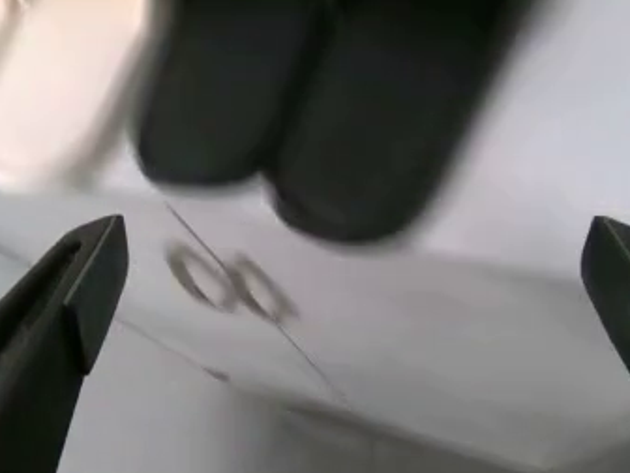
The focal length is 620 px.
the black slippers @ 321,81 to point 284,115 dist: 26 mm.
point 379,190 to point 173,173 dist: 106 mm.
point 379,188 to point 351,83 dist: 58 mm.
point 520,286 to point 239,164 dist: 146 mm.
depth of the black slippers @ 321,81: 316 mm.
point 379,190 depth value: 289 mm.
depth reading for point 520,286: 269 mm.
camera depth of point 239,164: 308 mm.
